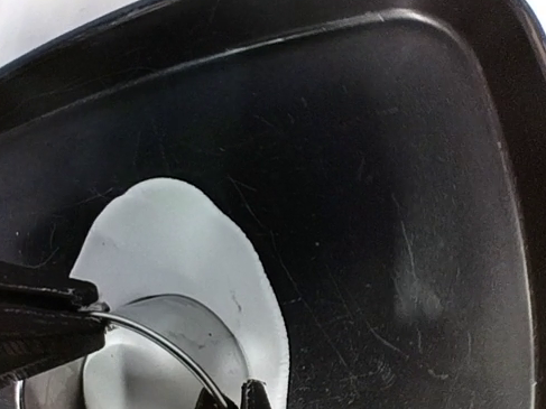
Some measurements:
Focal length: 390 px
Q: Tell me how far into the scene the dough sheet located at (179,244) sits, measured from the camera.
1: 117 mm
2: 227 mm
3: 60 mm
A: 1: 117 mm
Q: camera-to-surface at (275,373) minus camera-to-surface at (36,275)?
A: 25 mm.
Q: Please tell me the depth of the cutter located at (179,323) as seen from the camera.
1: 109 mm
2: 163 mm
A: 1: 109 mm
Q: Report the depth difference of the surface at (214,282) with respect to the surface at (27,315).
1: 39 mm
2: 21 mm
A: 1: 39 mm
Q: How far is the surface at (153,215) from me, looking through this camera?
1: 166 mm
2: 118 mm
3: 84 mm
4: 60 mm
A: 2: 118 mm
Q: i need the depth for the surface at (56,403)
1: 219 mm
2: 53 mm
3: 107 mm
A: 3: 107 mm
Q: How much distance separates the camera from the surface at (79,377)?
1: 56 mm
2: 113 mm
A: 2: 113 mm
